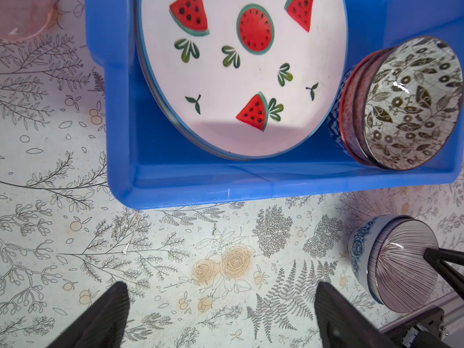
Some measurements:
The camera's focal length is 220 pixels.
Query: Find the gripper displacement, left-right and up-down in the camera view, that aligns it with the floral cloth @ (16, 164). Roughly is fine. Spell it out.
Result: left by seventeen centimetres, up by one centimetre
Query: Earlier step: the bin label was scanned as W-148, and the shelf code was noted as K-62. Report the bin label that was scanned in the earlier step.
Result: The bin label was scanned as W-148.
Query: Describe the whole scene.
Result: A blue bin holding plates with a watermelon design and a stack of patterned bowls sits on a surface with a floral print. More bowls are on the surface outside the bin at the right. Dark gripper fingers are visible along the bottom edge.
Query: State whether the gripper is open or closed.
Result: The gripper is open.
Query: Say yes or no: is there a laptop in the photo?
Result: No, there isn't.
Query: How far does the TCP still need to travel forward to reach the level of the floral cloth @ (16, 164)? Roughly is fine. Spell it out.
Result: eleven centimetres
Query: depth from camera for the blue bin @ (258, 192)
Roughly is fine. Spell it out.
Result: sixteen centimetres
